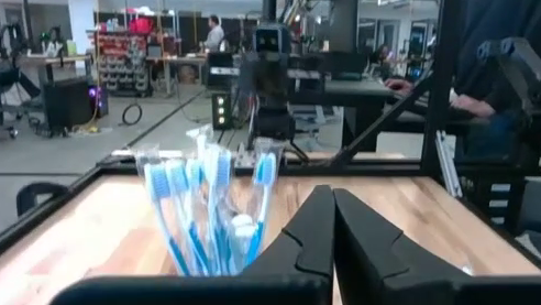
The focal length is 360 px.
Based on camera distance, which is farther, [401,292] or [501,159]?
[501,159]

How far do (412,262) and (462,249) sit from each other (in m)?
0.530

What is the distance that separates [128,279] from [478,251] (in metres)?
0.581

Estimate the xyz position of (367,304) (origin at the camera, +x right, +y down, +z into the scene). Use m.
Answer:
(0.019, 0.029, 0.068)

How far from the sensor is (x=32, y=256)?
51.1cm

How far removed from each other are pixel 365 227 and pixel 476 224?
0.613 m

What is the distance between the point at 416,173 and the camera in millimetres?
794

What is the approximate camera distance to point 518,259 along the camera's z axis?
47.9 centimetres

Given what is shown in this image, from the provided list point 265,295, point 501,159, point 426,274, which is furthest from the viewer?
point 501,159

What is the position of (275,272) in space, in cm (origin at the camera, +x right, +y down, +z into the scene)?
(0.1, 2.0, 6.0)

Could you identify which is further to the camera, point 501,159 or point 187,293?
point 501,159

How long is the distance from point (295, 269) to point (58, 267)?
0.521 meters

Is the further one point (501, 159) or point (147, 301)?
point (501, 159)

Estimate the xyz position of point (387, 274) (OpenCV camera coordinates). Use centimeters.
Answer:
(2.0, 2.0, 5.9)

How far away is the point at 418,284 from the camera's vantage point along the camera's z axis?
0.157ft

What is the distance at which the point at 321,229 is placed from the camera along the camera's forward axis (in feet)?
0.251

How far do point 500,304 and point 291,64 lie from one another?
553mm

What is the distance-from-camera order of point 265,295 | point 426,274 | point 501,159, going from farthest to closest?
point 501,159, point 426,274, point 265,295

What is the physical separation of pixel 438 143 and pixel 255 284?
809 mm

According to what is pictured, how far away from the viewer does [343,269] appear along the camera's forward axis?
0.086 metres

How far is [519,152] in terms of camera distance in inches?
31.12

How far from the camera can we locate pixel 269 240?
0.539m

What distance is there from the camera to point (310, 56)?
578 mm
